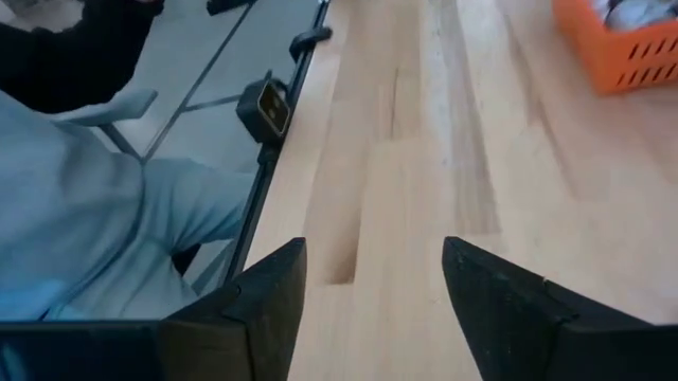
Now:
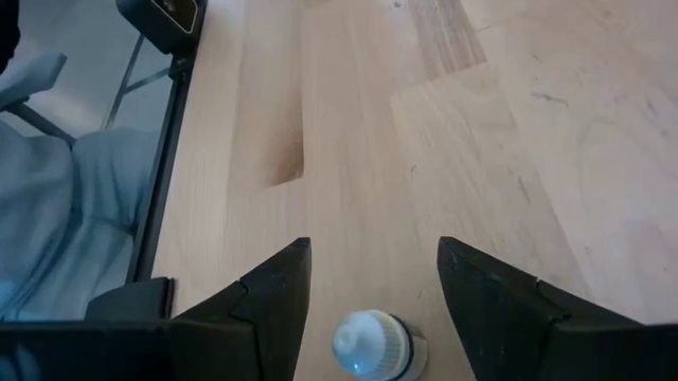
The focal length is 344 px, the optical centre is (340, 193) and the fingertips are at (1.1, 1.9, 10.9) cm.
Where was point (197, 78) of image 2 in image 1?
[279, 171]
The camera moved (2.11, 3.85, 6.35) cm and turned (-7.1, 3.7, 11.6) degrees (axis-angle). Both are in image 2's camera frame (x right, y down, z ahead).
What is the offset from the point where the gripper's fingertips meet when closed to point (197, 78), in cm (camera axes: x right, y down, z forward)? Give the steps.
Same point in image 1: (279, 171)
Lens distortion: small
Corrected for the turn = (279, 171) rotated by (7.1, -3.7, -11.6) degrees = (247, 143)
Parallax in y = 143 - 78 = 65 px
Pixels from centre = 143 - 193 = -50 px
Depth = (focal length · move down - pixels from centre · move ahead) / parallax = (344 · 3.85 - (-50) · 6.35) / 65 = (1324.4 - (-317.5)) / 65 = 1641.9 / 65 = 25.3 cm
Right of the camera = (x - centre x) · depth / focal length = (197 - 340) · 25.3 / 344 = -10.5 cm
Down from the camera = (y - centre y) · depth / focal length = (78 - 193) · 25.3 / 344 = -8.5 cm
Offset = (right, down, depth) - fingertips = (-10.5, -8.5, 25.3) - (1.1, 1.9, 10.9) = (-11.6, -10.4, 14.4) cm
Between the fingers? no
